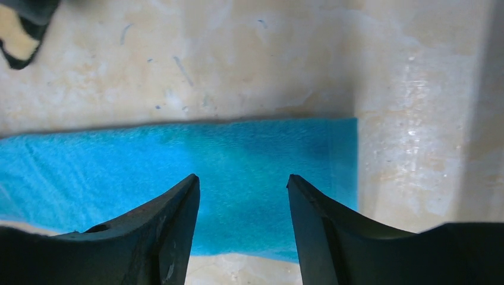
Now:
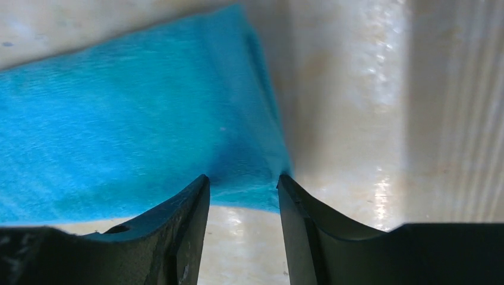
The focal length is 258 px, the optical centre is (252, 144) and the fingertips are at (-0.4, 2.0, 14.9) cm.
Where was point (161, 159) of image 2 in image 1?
[244, 214]
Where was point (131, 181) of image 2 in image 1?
[211, 226]
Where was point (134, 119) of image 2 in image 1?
[240, 177]
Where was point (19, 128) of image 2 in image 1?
[142, 166]
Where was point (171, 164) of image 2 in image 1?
[249, 220]
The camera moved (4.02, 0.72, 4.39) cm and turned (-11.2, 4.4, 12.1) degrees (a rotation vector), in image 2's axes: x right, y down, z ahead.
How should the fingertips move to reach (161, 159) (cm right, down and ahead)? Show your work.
Match in image 1: (244, 214)
Lens distortion: small
Corrected for the turn = (244, 214) rotated by (11.2, -4.4, -12.1) degrees = (234, 165)
Disparity in x = 234 − 161 = 73 px
Pixels from centre = 234 − 252 = -18 px
Depth = (focal length × move right − pixels from centre × move ahead) ÷ disparity = (258 × 4.02 − (-18) × 4.39) ÷ 73 = (1037.16 − (-79.02)) ÷ 73 = 1116.18 ÷ 73 = 15.3 cm
Right of the camera = (x − centre x) × depth ÷ focal length = (161 − 252) × 15.3 ÷ 258 = -5.4 cm
Down from the camera = (y − centre y) × depth ÷ focal length = (159 − 144) × 15.3 ÷ 258 = 0.9 cm
From the fingertips = (right, down, depth) − fingertips = (-5.4, 0.9, 15.3) − (-0.4, 2.0, 14.9) = (-5.0, -1.1, 0.4) cm
Between the fingers? maybe
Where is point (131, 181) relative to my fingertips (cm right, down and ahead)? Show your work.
Match in image 1: (211, 226)
Lens distortion: small
Corrected for the turn = (211, 226) rotated by (11.2, -4.4, -12.1) degrees = (205, 183)
Disparity in x = 205 − 131 = 74 px
Pixels from centre = 205 − 252 = -47 px
Depth = (focal length × move right − pixels from centre × move ahead) ÷ disparity = (258 × 4.02 − (-47) × 4.39) ÷ 74 = (1037.16 − (-206.33)) ÷ 74 = 1243.49 ÷ 74 = 16.8 cm
Right of the camera = (x − centre x) × depth ÷ focal length = (131 − 252) × 16.8 ÷ 258 = -7.9 cm
Down from the camera = (y − centre y) × depth ÷ focal length = (181 − 144) × 16.8 ÷ 258 = 2.4 cm
From the fingertips = (right, down, depth) − fingertips = (-7.9, 2.4, 16.8) − (-0.4, 2.0, 14.9) = (-7.5, 0.4, 1.9) cm
Between the fingers? no
